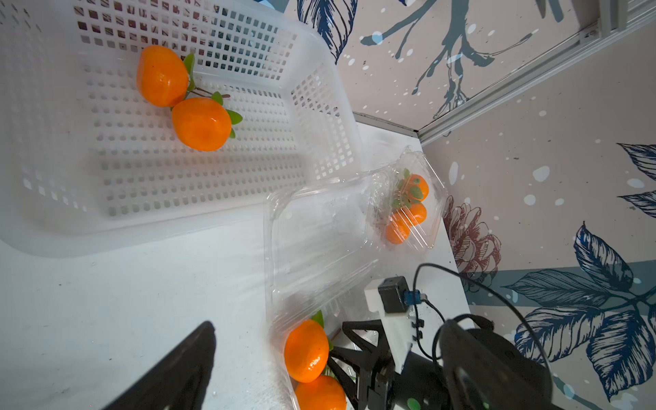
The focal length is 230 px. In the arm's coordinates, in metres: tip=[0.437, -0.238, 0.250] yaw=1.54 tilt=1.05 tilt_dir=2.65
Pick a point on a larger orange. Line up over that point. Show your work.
Larger orange: at (306, 346)
Going straight down, the gripper lands at: (203, 318)
Offset right in the image ≈ 0.106 m
Offset up in the image ≈ -0.029 m
Image right, in the arm's axes = (cos(yaw), sin(yaw)) = (cos(1.54), sin(1.54)) = (0.031, 1.000)
Image up, in the arm's axes = (-sin(yaw), cos(yaw)) = (-1.000, 0.031)
Move = offset right × image right + offset up × image up = 0.106 × (0.031, 1.000) + (-0.029) × (-1.000, 0.031) = (0.032, 0.105) m
New position = tip + move = (0.437, -0.238) + (0.032, 0.105) = (0.469, -0.133) m
Length of the move = √(0.032² + 0.105²) = 0.110 m
Lined up already (within 0.02 m)? 0.110 ≥ 0.02, so no
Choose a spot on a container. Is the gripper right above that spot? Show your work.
Container: at (103, 184)
Going straight down, the gripper lands at: (203, 318)
Offset right in the image ≈ -0.121 m
Offset up in the image ≈ 0.120 m
Image right, in the arm's axes = (cos(yaw), sin(yaw)) = (cos(1.54), sin(1.54)) = (0.031, 1.000)
Image up, in the arm's axes = (-sin(yaw), cos(yaw)) = (-1.000, 0.031)
Move = offset right × image right + offset up × image up = -0.121 × (0.031, 1.000) + 0.120 × (-1.000, 0.031) = (-0.124, -0.117) m
New position = tip + move = (0.437, -0.238) + (-0.124, -0.117) = (0.313, -0.355) m
Length of the move = √((-0.124)² + (-0.117)²) = 0.170 m
Lined up (within 0.02 m)? 0.170 ≥ 0.02, so no
